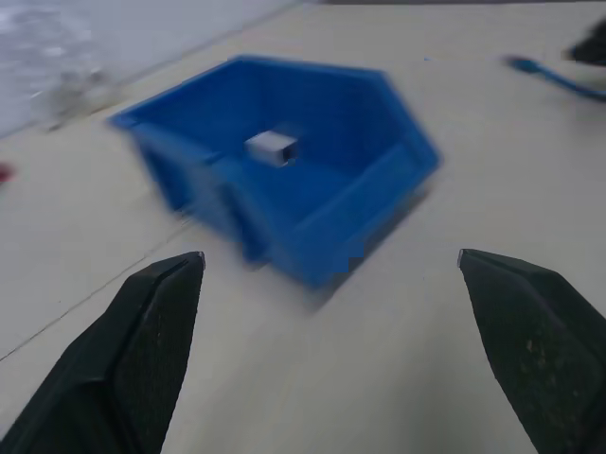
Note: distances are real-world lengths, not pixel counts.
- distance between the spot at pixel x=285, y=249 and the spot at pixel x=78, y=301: 15cm
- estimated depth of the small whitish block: 30cm
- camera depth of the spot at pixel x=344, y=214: 19cm
